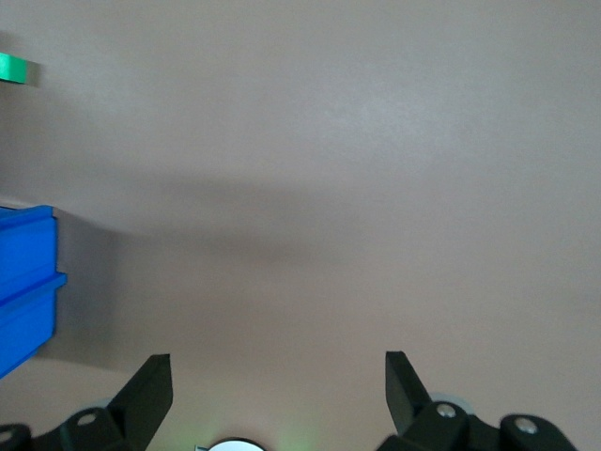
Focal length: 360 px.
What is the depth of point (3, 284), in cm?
50.6
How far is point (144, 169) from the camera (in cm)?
57.8
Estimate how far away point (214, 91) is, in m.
0.544
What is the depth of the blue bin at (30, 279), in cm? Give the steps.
Real size ≈ 24.1 cm
Opposite edges: (33, 208), (33, 353)
Size in pixels = 353 − 208 = 145 px
Distance from the camera = focal length × real size / size in pixels = 360 × 24.1 / 145 = 59.8 cm
